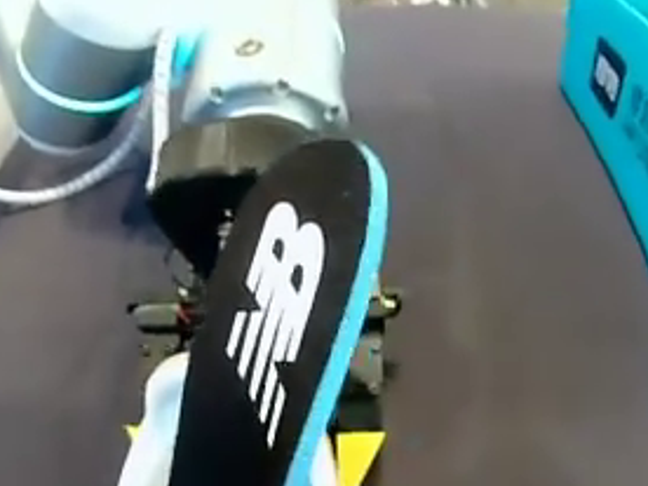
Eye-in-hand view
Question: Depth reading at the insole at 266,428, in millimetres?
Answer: Maybe 90 millimetres.

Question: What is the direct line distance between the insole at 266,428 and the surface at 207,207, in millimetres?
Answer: 116 millimetres

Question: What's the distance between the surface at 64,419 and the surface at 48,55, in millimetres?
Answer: Looks like 238 millimetres.

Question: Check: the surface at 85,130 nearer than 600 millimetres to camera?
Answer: Yes.

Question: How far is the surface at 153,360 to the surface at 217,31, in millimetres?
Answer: About 188 millimetres, straight-line.

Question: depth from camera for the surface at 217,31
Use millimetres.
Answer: Its depth is about 267 millimetres.

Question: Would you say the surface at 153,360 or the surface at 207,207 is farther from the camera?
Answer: That would be the surface at 153,360.

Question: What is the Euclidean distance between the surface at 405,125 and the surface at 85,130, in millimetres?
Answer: Around 269 millimetres.

